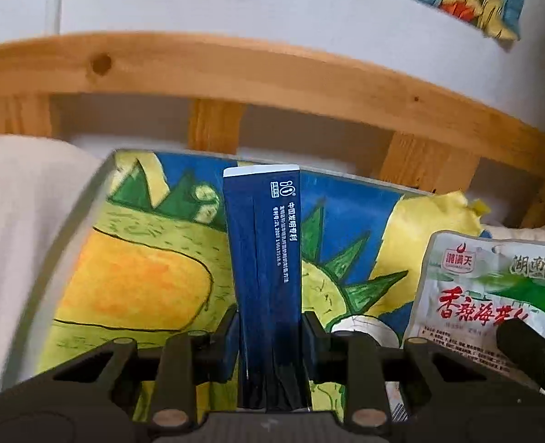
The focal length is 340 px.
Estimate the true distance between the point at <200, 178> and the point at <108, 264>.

0.110 m.

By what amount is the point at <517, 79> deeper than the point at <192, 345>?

0.238 m.

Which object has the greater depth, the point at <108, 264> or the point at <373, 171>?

The point at <373, 171>.

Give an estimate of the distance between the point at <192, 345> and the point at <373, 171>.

0.286 m.

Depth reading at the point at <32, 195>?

0.237 m.

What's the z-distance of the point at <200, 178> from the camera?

0.297 m.

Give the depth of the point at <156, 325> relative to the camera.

0.222 m.

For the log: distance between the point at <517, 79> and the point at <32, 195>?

0.559 m.

